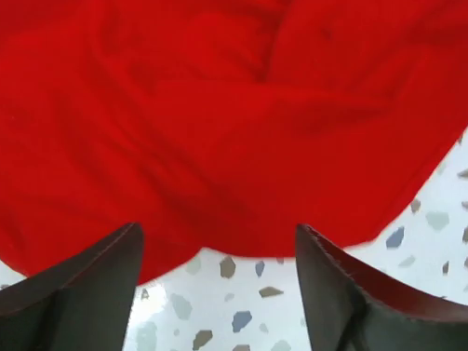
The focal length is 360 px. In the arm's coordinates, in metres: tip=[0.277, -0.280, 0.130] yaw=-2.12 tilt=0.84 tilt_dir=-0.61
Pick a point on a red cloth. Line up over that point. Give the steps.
Red cloth: at (218, 95)
Where the gripper would land: (212, 203)
Error right in the picture ~ 0.003 m
Error up in the picture ~ 0.077 m
Picture right, in the arm's axes = (cos(yaw), sin(yaw)) = (cos(-2.12), sin(-2.12)) = (-0.522, -0.853)
Picture up, in the arm's axes = (-sin(yaw), cos(yaw)) = (0.853, -0.522)
Move = error right * picture right + error up * picture up = 0.003 * (-0.522, -0.853) + 0.077 * (0.853, -0.522) = (0.064, -0.043) m
Goal = tip + move = (0.277, -0.280) + (0.064, -0.043) = (0.341, -0.323) m
Distance to move = sqrt(0.064**2 + (-0.043)**2) = 0.077 m
Lined up already (within 0.02 m)? 0.077 >= 0.02, so no
